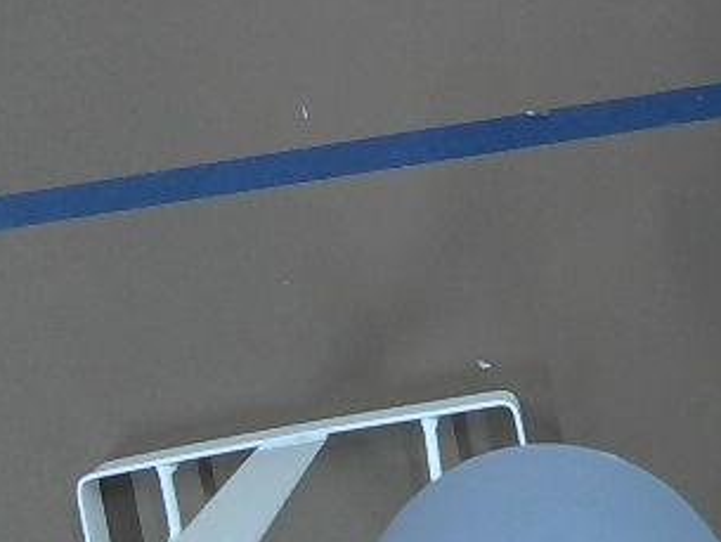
<question>Order pixel (672, 131) and pixel (492, 500) by distance to the camera: which is closest? Reply in plain English.</question>
<answer>Between pixel (672, 131) and pixel (492, 500), the one more in the foreground is pixel (492, 500).</answer>
<question>Say the depth of pixel (55, 524). Reply in plain English.</question>
<answer>The range from the camera to pixel (55, 524) is 351 mm.</answer>
<question>What's the depth to pixel (65, 131)? Reply in plain English.</question>
<answer>In this image, the depth of pixel (65, 131) is roughly 340 mm.</answer>
<question>What's the range from the camera to pixel (667, 10)? Reply in plain English.</question>
<answer>The range from the camera to pixel (667, 10) is 311 mm.</answer>
<question>In this picture, how far from the camera is pixel (594, 91)? Reply in plain English.</question>
<answer>The photo places pixel (594, 91) at a depth of 316 mm.</answer>
<question>Estimate the distance between the camera and pixel (367, 299). Reply in plain English.</question>
<answer>The distance from the camera to pixel (367, 299) is 331 mm.</answer>
